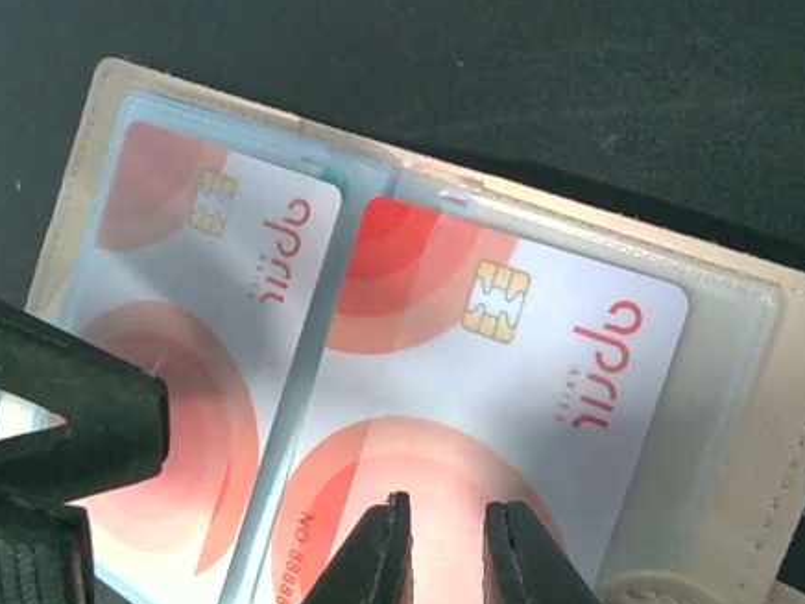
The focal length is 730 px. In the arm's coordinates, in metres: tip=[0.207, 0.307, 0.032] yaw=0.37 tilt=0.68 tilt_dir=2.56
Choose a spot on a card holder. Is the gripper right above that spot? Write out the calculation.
Card holder: at (763, 362)
Where the gripper would land: (492, 517)
Error right in the picture: about 0.038 m
Error up in the picture: about 0.024 m
Picture right, in the arm's axes = (cos(yaw), sin(yaw)) = (cos(0.37), sin(0.37)) = (0.932, 0.362)
Picture up, in the arm's axes = (-sin(yaw), cos(yaw)) = (-0.362, 0.932)
Move = error right * picture right + error up * picture up = 0.038 * (0.932, 0.362) + 0.024 * (-0.362, 0.932) = (0.027, 0.036) m
Target = tip + move = (0.207, 0.307) + (0.027, 0.036) = (0.234, 0.343) m
Length of the move = sqrt(0.027^2 + 0.036^2) = 0.045 m
Lined up (within 0.02 m)? 0.045 >= 0.02, so no
